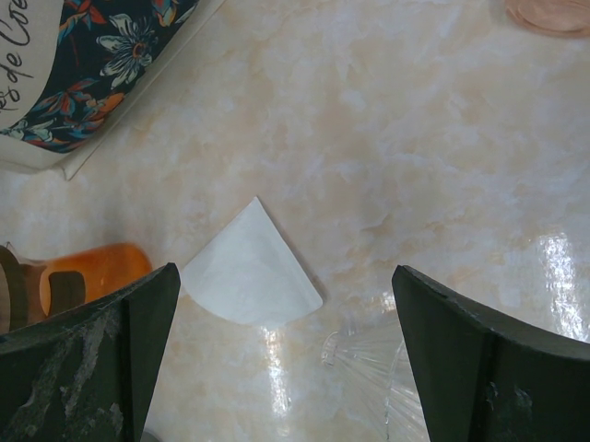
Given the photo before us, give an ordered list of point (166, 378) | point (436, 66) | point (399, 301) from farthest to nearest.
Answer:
point (166, 378)
point (436, 66)
point (399, 301)

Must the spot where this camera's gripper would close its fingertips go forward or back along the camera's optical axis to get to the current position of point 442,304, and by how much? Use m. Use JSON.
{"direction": "back", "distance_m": 0.046}

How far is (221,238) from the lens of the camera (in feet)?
1.151

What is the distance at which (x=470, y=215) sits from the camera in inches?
10.15

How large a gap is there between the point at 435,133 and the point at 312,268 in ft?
0.476

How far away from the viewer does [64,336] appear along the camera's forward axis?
0.253ft

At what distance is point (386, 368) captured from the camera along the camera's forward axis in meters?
0.280

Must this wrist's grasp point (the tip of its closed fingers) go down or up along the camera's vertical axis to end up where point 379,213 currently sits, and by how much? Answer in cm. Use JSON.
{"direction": "up", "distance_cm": 2.9}

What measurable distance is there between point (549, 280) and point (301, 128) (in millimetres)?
219

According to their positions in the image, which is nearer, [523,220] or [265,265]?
[523,220]

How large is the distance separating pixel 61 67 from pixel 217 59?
14.2cm

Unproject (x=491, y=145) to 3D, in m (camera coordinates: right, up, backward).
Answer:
(0.139, 0.055, -0.253)

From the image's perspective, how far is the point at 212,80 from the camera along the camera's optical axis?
364 millimetres

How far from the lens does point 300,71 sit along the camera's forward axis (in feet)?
1.054

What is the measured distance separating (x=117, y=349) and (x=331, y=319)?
22.3 centimetres

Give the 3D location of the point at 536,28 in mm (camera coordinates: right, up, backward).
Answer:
(165, 134, -243)

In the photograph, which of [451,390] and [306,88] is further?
[306,88]

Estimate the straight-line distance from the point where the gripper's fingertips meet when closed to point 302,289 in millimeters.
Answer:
167

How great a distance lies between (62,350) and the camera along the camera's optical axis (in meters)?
0.073

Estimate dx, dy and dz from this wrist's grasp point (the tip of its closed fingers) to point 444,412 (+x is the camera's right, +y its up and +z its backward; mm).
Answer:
(46, -33, 48)

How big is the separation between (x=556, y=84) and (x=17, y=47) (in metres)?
0.360

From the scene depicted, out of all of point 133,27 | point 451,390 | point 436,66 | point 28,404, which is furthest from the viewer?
point 133,27

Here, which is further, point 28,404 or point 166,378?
point 166,378

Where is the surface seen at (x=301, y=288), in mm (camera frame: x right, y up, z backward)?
(6, -56, -312)

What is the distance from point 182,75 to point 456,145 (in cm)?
28.5

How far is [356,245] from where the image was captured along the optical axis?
294mm

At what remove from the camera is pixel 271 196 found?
0.330 m
